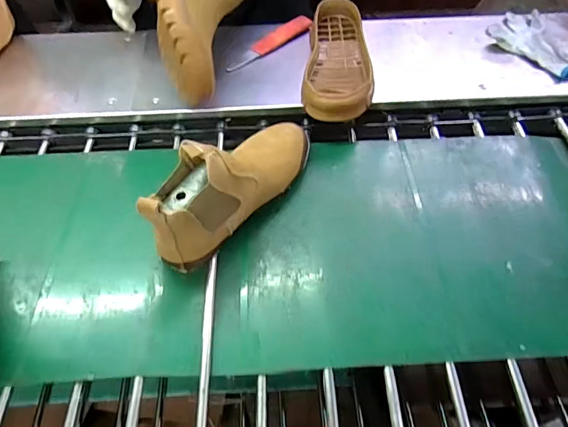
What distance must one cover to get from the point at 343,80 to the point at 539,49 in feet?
1.163

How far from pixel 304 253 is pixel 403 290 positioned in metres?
0.133

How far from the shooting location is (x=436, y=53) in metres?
0.745

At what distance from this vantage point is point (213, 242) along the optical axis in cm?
51.4

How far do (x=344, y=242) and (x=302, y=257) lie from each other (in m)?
0.061

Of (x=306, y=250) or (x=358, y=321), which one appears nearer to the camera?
(x=358, y=321)

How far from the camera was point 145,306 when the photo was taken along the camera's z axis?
20.25 inches

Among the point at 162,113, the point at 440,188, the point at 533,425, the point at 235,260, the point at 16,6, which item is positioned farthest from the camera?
the point at 16,6

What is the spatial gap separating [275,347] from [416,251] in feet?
0.734

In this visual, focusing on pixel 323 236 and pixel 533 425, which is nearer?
pixel 533 425

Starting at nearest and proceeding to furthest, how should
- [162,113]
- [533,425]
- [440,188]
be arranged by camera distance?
[533,425]
[440,188]
[162,113]

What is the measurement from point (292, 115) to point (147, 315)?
393 millimetres

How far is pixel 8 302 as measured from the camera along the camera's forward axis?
518 millimetres

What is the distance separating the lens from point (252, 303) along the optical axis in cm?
52.2

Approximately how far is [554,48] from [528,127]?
0.556 feet

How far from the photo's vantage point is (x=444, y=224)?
1.899ft

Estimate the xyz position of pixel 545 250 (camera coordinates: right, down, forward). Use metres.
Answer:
(0.349, 0.050, 0.559)

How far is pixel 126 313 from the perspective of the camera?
1.674 feet

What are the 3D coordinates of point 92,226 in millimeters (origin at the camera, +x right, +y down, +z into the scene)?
(-264, 17, 579)

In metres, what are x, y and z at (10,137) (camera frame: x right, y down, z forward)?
(-0.448, -0.124, 0.689)

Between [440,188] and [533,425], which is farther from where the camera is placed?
[440,188]

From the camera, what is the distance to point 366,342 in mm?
486

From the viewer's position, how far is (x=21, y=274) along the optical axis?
0.540 metres
